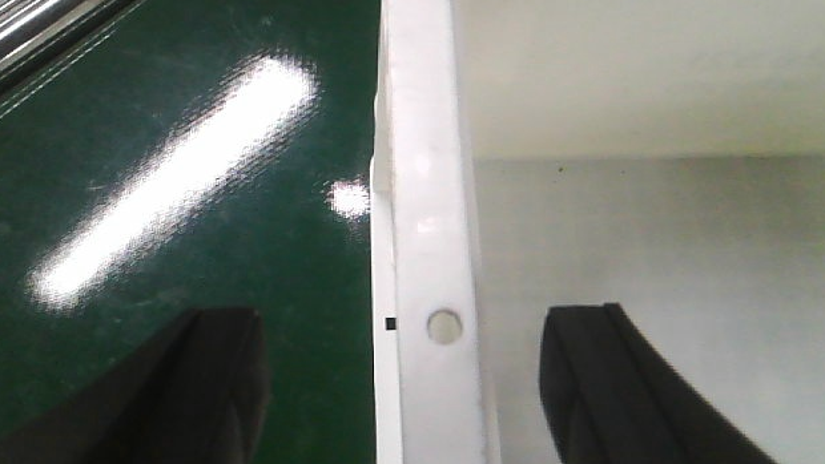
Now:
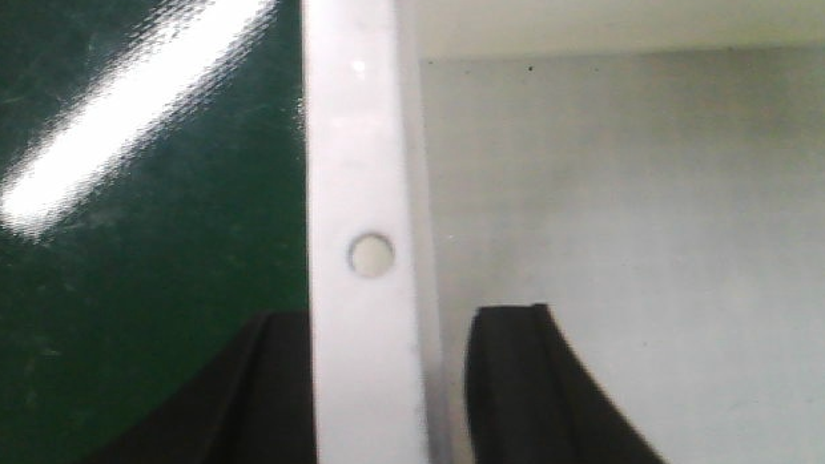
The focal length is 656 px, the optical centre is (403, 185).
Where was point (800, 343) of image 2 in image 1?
[823, 439]
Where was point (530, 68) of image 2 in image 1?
[560, 170]
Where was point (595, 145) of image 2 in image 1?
[621, 242]
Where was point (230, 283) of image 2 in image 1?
[281, 362]
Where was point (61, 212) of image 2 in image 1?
[131, 290]
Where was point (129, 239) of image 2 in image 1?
hidden
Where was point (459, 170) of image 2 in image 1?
[495, 262]
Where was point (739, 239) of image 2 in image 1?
[761, 336]
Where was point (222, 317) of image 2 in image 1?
[272, 394]
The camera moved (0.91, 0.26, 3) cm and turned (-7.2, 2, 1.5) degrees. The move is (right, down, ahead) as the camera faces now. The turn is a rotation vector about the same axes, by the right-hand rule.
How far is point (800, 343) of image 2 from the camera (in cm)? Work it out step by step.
Same point in image 1: (823, 439)
Lens distortion: small
Without the rotation = (823, 439) rotated by (7.2, -2, -1.5) degrees = (782, 334)
Disparity in x = 782 − 800 = -18 px
Pixels from centre = 782 − 403 = 379 px
Depth = (focal length × move right − pixels from centre × move ahead) / disparity = (656 × 0.91 − 379 × 3) / (-18) = (596.96 − 1137) / (-18) = -540.04 / (-18) = 30.0 cm
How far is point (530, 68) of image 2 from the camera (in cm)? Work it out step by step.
Same point in image 1: (560, 170)
Lens distortion: small
Without the rotation = (560, 170) rotated by (7.2, -2, -1.5) degrees = (536, 83)
Disparity in y = 83 − 68 = 15 px
Pixels from centre = 83 − 185 = -102 px
Depth = (focal length × move down − pixels from centre × move ahead) / disparity = (656 × 0.26 − (-102) × 3) / 15 = (170.56 − (-306)) / 15 = 476.56 / 15 = 31.8 cm
